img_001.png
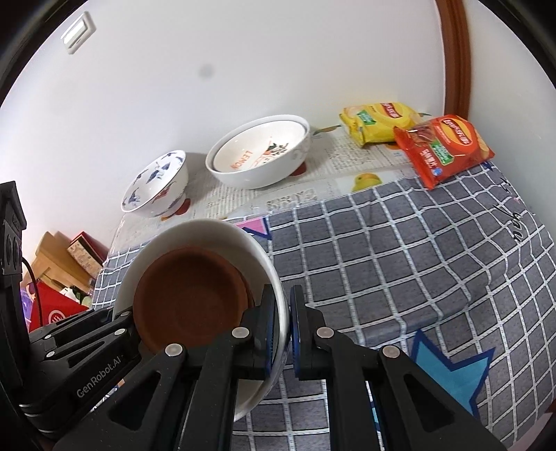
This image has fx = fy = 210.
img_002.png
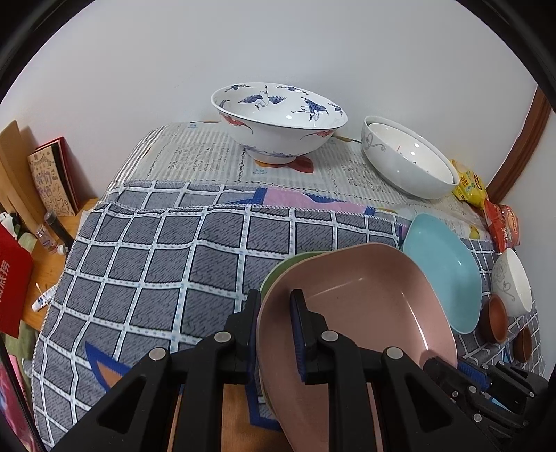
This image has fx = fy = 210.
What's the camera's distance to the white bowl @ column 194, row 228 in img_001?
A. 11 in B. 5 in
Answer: B. 5 in
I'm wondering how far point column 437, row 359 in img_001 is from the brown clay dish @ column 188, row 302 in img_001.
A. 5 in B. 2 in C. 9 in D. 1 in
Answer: C. 9 in
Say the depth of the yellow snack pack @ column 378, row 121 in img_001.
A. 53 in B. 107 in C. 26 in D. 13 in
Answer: D. 13 in
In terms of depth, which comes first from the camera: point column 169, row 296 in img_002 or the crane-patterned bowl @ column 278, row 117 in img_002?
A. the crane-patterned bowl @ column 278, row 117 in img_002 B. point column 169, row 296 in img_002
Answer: B. point column 169, row 296 in img_002
